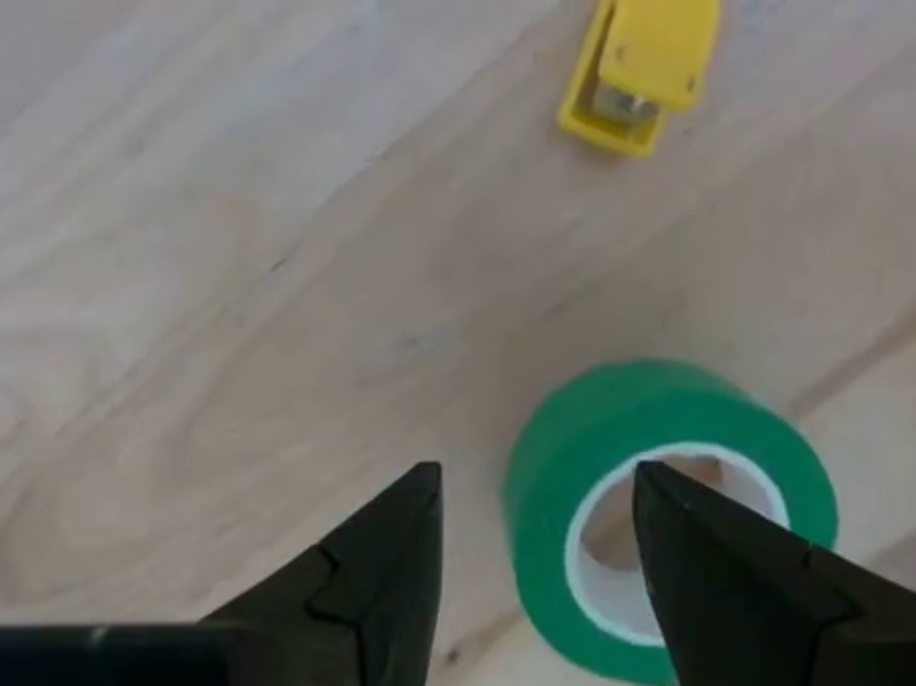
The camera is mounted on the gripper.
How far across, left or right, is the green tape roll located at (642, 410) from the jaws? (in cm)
right 2.0 cm
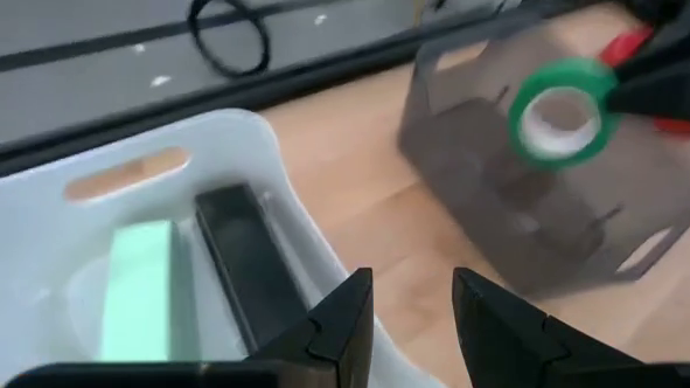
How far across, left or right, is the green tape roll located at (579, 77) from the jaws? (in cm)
right 10.1 cm
